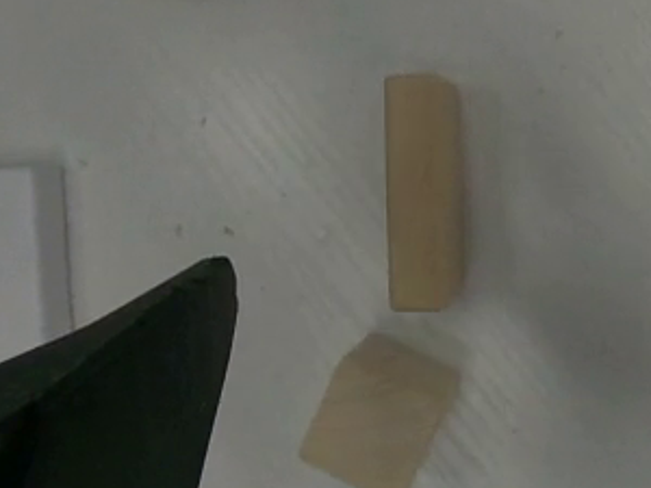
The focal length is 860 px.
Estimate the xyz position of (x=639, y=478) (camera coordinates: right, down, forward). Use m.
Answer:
(0.084, 0.064, 0.227)

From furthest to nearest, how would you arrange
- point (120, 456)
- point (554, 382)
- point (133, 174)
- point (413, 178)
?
point (133, 174) > point (554, 382) > point (413, 178) > point (120, 456)

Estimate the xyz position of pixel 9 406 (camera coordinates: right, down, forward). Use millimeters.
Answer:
(-30, 15, 91)

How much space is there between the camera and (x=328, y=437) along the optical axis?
0.227 metres

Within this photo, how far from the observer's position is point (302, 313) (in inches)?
9.85

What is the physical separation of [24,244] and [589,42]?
0.169m

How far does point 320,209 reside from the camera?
24.5cm

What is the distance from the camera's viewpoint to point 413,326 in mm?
241

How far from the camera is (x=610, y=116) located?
216 millimetres

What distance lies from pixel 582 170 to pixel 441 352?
2.51 inches

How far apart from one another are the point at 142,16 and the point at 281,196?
6.6 cm

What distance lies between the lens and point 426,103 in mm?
207

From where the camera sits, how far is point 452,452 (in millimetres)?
242

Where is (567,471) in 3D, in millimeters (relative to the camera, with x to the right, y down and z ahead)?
(66, 62, 233)

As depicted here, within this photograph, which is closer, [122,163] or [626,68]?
[626,68]

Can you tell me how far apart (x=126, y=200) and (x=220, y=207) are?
0.029 m

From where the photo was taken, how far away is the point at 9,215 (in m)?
0.264

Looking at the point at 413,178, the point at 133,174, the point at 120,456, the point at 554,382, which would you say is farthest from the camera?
the point at 133,174

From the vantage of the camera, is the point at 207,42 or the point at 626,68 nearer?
the point at 626,68

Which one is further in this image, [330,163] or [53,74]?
[53,74]

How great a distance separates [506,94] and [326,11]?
0.182 feet

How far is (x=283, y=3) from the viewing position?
240 millimetres
